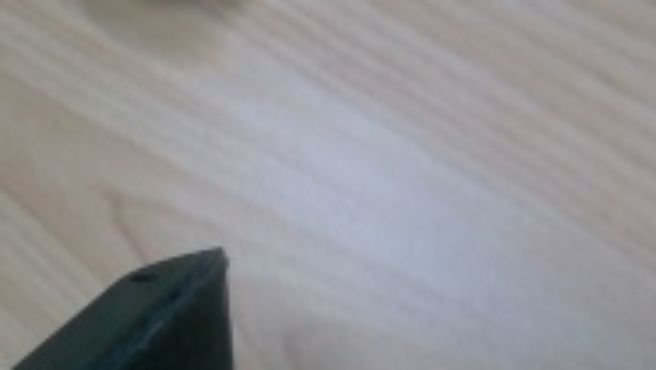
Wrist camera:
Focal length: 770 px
<question>What's the z-distance of the surface at (178,68) from the camera? Tell me briefly.</question>
<answer>Roughly 17.8 cm from the viewpoint.</answer>
<question>How far away from the viewer does the surface at (114,301) sit? Tell me briefly.</question>
<answer>Roughly 8.6 cm.</answer>
<question>what depth is the surface at (389,206) at
Tell me briefly.</question>
<answer>Maybe 14.7 cm.</answer>
<question>How far off is the surface at (241,5) from whoever took this picture? Tell me briefly.</question>
<answer>Looks like 18.8 cm.</answer>
<question>how far is it the surface at (135,68) to the surface at (114,301)
Answer in a sentence.</question>
<answer>The distance is about 10.3 cm.</answer>
